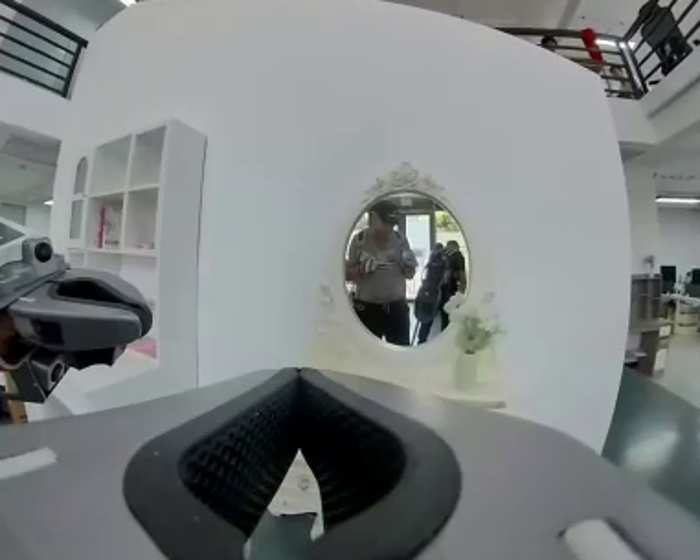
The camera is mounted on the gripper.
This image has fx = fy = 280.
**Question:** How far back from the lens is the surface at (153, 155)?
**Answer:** 106.9 cm

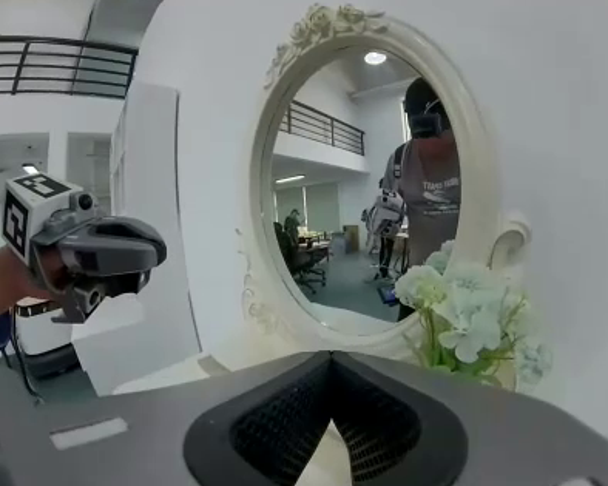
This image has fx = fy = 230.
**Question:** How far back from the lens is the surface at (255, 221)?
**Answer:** 58.1 cm

